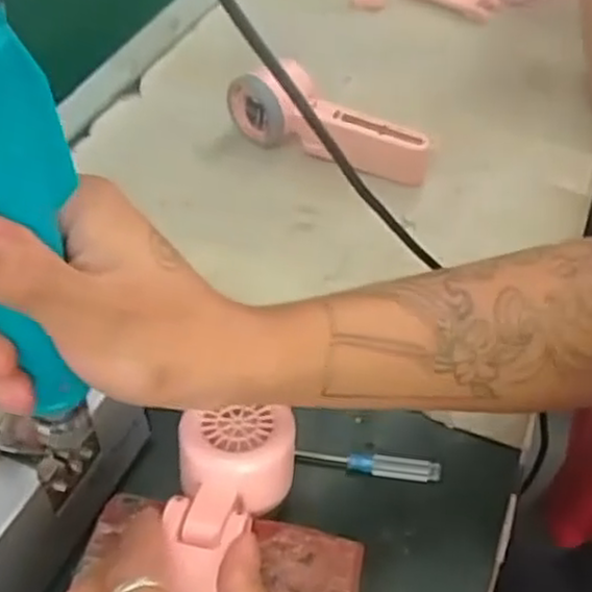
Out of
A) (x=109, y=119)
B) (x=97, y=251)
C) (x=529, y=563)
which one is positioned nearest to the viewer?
(x=97, y=251)

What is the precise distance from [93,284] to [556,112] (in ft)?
1.799

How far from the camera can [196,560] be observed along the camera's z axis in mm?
354

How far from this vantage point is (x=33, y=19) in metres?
1.156

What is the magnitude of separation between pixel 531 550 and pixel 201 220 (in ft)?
1.182

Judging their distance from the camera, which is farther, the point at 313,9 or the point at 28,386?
the point at 313,9

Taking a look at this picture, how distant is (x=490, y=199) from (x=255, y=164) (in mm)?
196

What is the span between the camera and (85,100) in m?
0.710

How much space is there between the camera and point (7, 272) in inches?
9.51

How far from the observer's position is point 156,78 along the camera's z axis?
694mm

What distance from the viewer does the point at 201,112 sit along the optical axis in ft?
2.304

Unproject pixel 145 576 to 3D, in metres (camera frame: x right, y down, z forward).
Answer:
(-0.059, 0.111, 0.315)

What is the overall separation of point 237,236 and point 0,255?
359mm

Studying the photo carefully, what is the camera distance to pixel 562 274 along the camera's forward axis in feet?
1.194

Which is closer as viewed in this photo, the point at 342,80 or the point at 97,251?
the point at 97,251

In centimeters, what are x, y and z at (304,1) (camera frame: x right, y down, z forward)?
(1.0, -31.2, 81.5)

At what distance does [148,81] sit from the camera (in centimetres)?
69.0

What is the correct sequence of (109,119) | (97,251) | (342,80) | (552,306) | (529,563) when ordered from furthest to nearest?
(342,80), (109,119), (529,563), (552,306), (97,251)

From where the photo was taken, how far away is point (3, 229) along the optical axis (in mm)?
242

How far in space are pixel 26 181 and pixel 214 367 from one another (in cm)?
10.1

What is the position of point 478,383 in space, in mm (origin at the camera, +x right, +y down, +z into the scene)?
(86, 41, 362)

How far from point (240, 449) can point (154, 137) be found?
1.215 ft

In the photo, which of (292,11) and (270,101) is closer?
(270,101)
